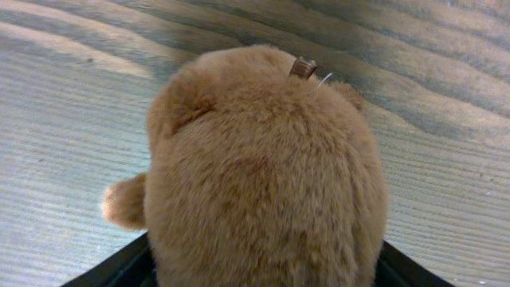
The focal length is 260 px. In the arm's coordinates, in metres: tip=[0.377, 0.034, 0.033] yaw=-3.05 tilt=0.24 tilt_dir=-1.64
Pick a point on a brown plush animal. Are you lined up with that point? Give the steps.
Brown plush animal: at (257, 199)
Going straight down, the gripper lands at: (252, 188)
Offset right in the image: about -0.001 m
Offset up in the image: about 0.026 m (as if seen from straight overhead; perspective puts the point's pixel below the landing spot)
Image right, in the arm's axes = (cos(yaw), sin(yaw)) = (cos(-3.05), sin(-3.05)) = (-0.996, -0.091)
Image up, in the arm's axes = (-sin(yaw), cos(yaw)) = (0.091, -0.996)
Move = offset right * image right + offset up * image up = -0.001 * (-0.996, -0.091) + 0.026 * (0.091, -0.996) = (0.003, -0.026) m
New position = tip + move = (0.377, 0.034) + (0.003, -0.026) = (0.380, 0.008) m
Distance to move = sqrt(0.003^2 + (-0.026)^2) = 0.026 m
Lined up (within 0.02 m)? 0.026 >= 0.02, so no
